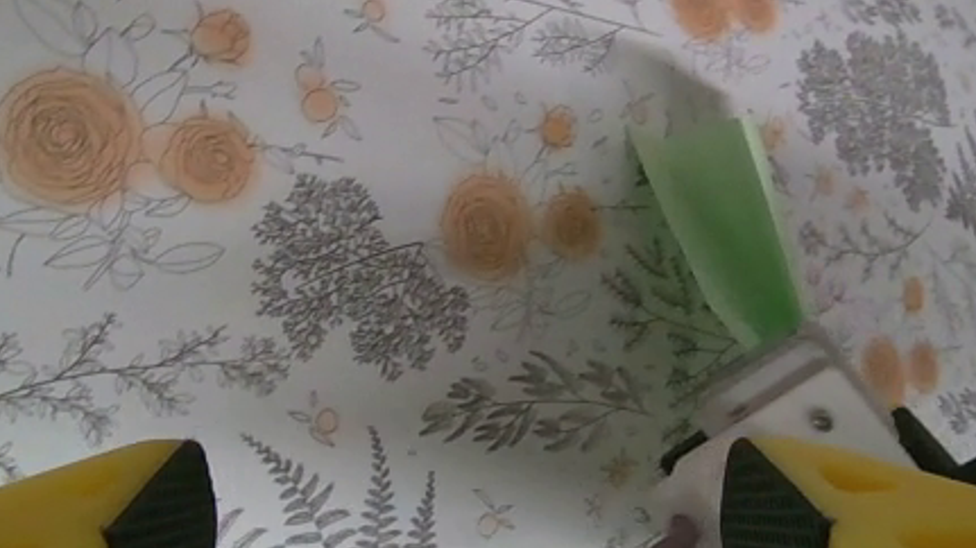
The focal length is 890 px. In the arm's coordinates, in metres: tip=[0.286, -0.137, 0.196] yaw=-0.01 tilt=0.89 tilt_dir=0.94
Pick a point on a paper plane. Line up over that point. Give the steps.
Paper plane: pixel (716, 225)
Where the gripper would land: (80, 413)
Error right in the picture ≈ 0.234 m
Error up in the picture ≈ 0.064 m
Picture right, in the arm's axes = (cos(yaw), sin(yaw)) = (cos(-0.01), sin(-0.01)) = (1.000, -0.010)
Picture up, in the arm's axes = (-sin(yaw), cos(yaw)) = (0.010, 1.000)
Move = error right × picture right + error up × picture up = 0.234 × (1.000, -0.010) + 0.064 × (0.010, 1.000) = (0.235, 0.062) m
Target = tip + move = (0.286, -0.137) + (0.235, 0.062) = (0.521, -0.075) m
Distance to move = √(0.235² + 0.062²) = 0.243 m
Lined up to begin with (within 0.02 m)? 0.243 ≥ 0.02, so no
